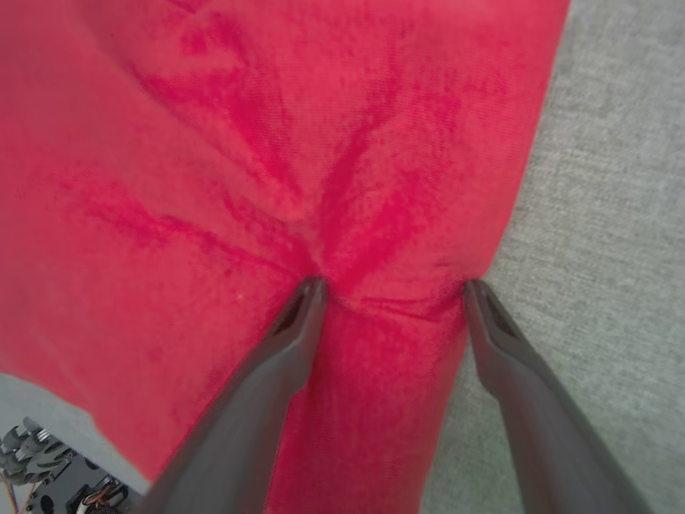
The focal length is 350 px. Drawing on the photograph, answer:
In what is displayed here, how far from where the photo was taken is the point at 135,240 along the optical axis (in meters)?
0.12

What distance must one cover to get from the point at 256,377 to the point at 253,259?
1.73 inches

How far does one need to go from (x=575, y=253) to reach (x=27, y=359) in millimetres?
209

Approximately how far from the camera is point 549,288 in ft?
0.26

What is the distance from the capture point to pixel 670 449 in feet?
0.24

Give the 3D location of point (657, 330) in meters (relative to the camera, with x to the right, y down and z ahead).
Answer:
(0.072, 0.017, 0.072)

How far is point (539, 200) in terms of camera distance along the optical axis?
3.04 inches

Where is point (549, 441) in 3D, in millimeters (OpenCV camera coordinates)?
(37, 33, 58)

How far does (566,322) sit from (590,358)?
10mm

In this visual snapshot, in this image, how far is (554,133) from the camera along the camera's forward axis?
7.5cm

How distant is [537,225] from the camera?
0.257 ft

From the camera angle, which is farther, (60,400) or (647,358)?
(60,400)

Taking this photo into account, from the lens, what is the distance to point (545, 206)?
0.08 metres

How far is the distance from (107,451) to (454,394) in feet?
0.47

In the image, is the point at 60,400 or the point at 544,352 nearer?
the point at 544,352

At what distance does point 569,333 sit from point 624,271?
0.02 m

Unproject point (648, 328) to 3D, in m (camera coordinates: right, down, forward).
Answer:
(0.070, 0.017, 0.072)

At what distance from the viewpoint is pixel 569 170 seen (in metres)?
0.07

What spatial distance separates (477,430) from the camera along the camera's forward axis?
3.63 inches

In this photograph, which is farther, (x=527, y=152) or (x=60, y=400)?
(x=60, y=400)
